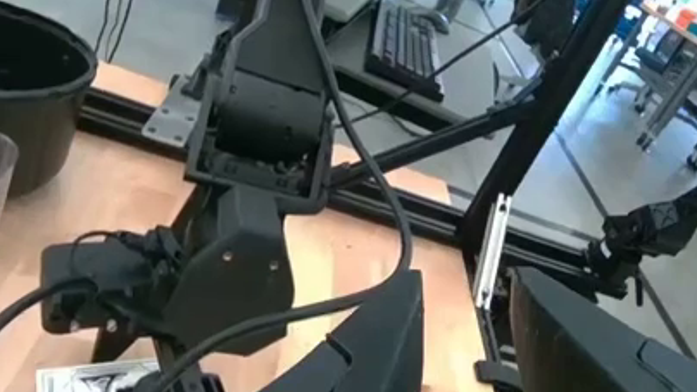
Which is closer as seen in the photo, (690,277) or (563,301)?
(563,301)

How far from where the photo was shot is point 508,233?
0.82 meters

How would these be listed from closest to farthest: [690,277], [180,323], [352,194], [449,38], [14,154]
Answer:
[180,323] < [14,154] < [352,194] < [449,38] < [690,277]

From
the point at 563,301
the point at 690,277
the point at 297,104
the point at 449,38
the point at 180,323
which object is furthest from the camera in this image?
the point at 690,277

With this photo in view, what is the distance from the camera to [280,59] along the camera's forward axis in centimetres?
32.9

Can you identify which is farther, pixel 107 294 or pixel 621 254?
pixel 621 254

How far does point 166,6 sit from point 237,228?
3229 mm

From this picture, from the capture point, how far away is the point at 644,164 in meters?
4.17

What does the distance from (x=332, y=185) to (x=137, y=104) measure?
0.881 ft

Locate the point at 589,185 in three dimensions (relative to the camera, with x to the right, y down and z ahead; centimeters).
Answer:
(153.5, -6.6, 341.6)

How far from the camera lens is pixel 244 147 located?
32.5 centimetres

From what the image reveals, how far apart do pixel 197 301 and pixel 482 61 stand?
116.6cm

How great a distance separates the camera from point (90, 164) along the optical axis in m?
0.64

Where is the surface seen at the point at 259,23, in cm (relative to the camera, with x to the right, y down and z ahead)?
(-5.0, -9.9, 32.8)

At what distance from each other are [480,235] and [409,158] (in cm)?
15.1

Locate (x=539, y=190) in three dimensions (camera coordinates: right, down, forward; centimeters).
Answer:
(108.3, -2.9, 307.4)

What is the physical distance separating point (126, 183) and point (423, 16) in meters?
0.94

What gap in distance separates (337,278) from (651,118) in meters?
4.78

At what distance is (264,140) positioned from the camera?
32.2 centimetres

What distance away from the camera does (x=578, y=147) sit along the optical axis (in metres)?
3.92

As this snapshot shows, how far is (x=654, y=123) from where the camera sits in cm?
440.7

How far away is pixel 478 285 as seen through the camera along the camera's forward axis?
700 millimetres

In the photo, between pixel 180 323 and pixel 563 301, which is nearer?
pixel 563 301
